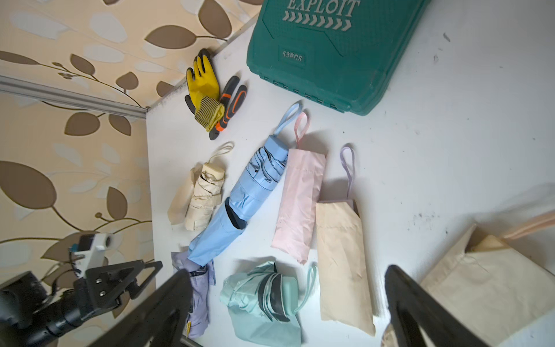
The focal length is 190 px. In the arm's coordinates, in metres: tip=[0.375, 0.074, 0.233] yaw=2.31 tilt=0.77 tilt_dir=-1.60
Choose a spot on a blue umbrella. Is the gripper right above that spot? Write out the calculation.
Blue umbrella: pixel (263, 172)
Where the gripper would land: (372, 214)
Error right in the picture ~ -0.177 m
Error up in the picture ~ 0.056 m
Picture right, in the arm's axes = (cos(yaw), sin(yaw)) = (cos(2.31), sin(2.31)) = (-0.674, 0.739)
Picture up, in the arm's axes = (-sin(yaw), cos(yaw)) = (-0.739, -0.674)
Move = error right * picture right + error up * picture up = -0.177 * (-0.674, 0.739) + 0.056 * (-0.739, -0.674) = (0.078, -0.169) m
Goal = tip + move = (0.375, 0.074) + (0.078, -0.169) = (0.453, -0.095) m
Distance to move = sqrt(0.078**2 + (-0.169)**2) = 0.186 m
Lined up (within 0.02 m)? 0.186 >= 0.02, so no
